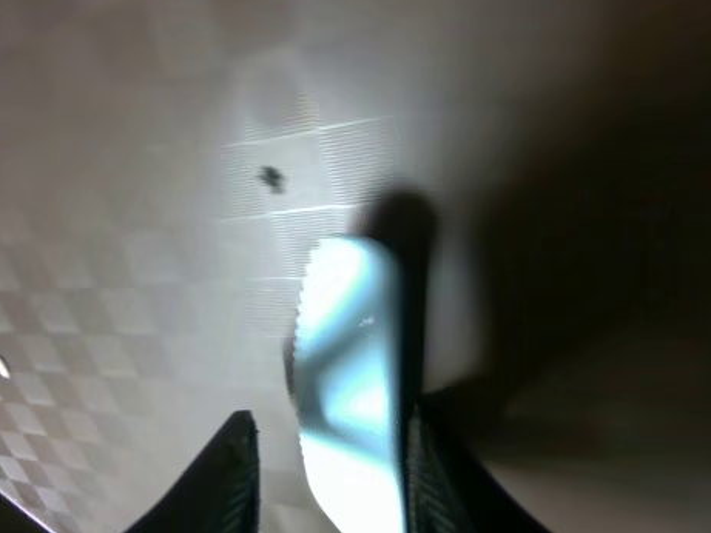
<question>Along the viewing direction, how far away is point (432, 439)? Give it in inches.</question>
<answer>Somewhere near 3.2 inches.</answer>
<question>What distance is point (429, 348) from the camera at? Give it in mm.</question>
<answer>88 millimetres.</answer>
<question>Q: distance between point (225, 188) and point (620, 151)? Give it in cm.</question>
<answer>roughly 6.1 centimetres</answer>
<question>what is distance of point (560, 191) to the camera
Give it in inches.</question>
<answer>About 2.7 inches from the camera.</answer>
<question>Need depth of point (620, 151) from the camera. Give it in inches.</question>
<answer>I'd say 2.5 inches.</answer>
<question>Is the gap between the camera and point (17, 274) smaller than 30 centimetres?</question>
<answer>Yes.</answer>
